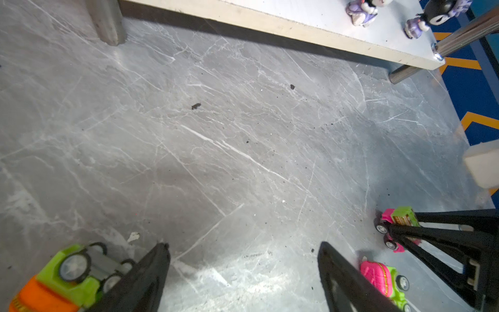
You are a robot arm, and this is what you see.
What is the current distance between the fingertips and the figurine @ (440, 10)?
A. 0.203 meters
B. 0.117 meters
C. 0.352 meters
C
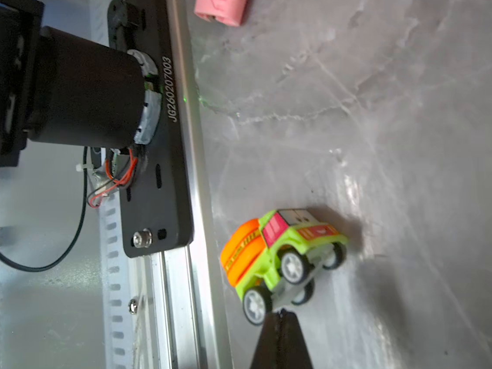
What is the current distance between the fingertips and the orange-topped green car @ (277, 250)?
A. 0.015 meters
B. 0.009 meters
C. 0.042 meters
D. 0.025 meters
D
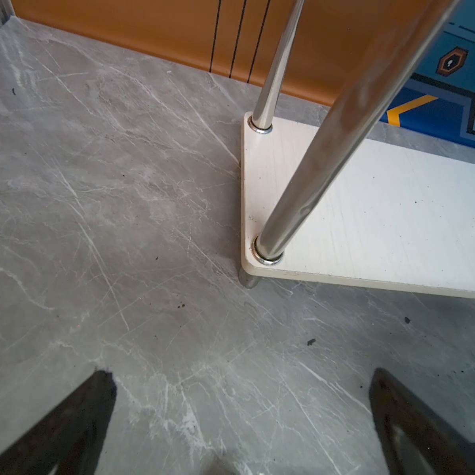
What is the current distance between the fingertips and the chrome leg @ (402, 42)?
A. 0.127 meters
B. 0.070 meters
A
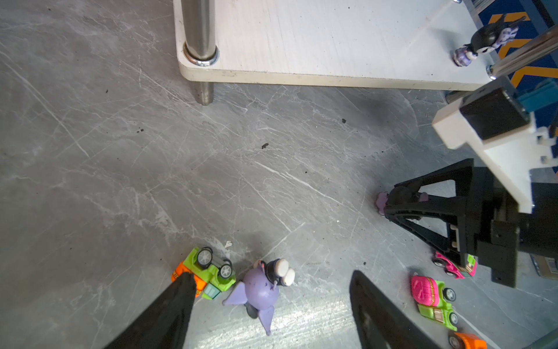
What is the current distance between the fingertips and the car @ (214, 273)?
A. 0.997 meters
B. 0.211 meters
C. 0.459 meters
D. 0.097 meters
D
